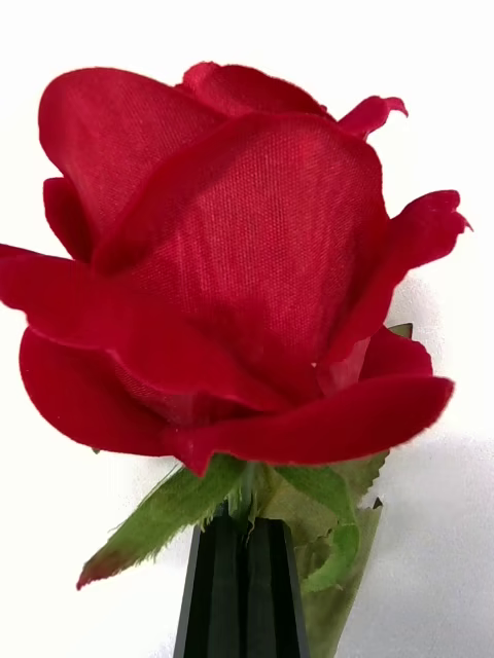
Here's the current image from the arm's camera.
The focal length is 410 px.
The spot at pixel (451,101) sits 0.121 metres from the camera.
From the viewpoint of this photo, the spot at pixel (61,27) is 0.126 metres away.
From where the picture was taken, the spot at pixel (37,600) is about 0.118 metres away.
